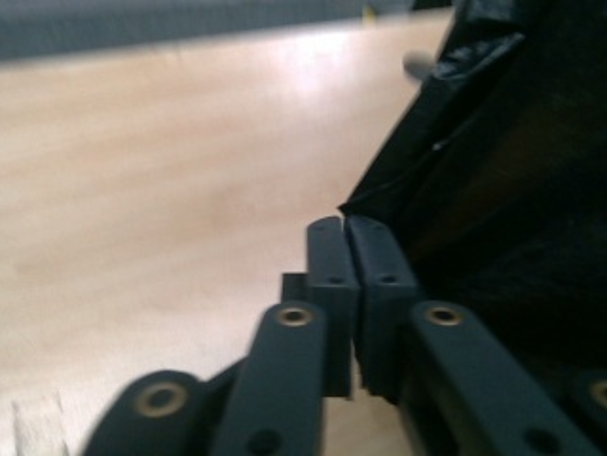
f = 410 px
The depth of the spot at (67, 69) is 13.5 inches.
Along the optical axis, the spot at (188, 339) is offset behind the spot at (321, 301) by 6.8 inches.
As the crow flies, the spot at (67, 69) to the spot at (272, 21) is 46.5 inches.
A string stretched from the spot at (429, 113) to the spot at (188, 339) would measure 8.1 inches.
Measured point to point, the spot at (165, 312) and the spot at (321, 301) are 8.0 inches apart.
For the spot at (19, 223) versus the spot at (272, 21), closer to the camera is the spot at (19, 223).
